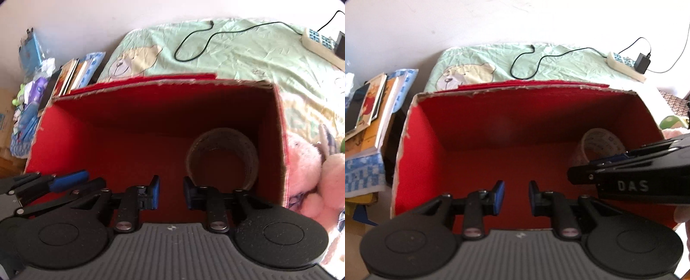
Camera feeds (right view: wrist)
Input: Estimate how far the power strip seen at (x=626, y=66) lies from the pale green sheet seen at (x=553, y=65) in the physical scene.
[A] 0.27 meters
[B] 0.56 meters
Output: A
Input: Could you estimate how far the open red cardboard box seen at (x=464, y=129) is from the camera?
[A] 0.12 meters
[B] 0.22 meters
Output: B
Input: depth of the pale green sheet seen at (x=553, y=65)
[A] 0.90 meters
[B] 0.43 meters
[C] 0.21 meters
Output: B
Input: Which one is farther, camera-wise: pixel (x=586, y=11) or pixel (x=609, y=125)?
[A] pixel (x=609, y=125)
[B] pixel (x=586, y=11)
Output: B
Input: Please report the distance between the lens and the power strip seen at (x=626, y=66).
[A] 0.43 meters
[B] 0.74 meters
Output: A
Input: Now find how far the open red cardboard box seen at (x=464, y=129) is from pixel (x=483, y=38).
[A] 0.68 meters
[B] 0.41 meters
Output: B
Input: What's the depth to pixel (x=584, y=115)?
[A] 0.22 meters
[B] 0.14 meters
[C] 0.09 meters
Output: A
